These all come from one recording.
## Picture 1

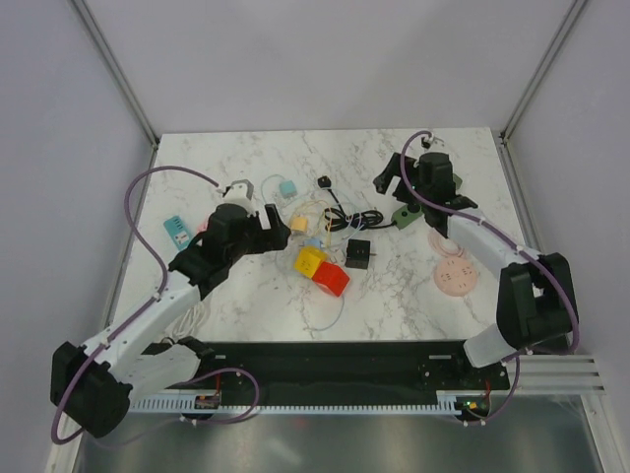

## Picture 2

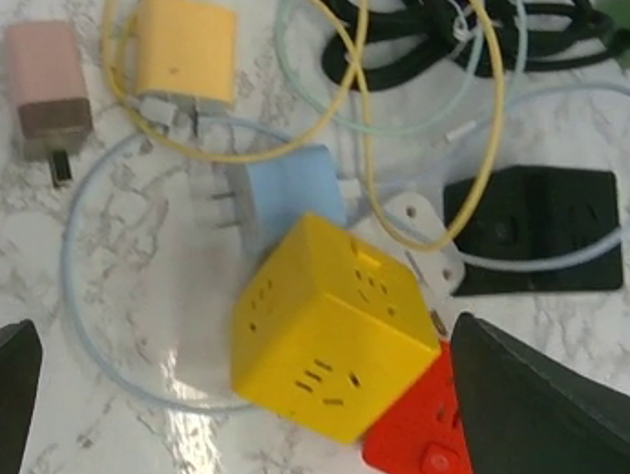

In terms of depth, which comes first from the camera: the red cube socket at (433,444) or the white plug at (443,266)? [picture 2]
red cube socket

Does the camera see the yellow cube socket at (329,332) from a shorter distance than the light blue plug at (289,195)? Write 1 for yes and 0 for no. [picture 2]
1

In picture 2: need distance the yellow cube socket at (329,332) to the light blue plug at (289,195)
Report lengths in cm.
7.4

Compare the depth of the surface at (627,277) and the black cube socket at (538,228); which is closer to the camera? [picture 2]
black cube socket at (538,228)

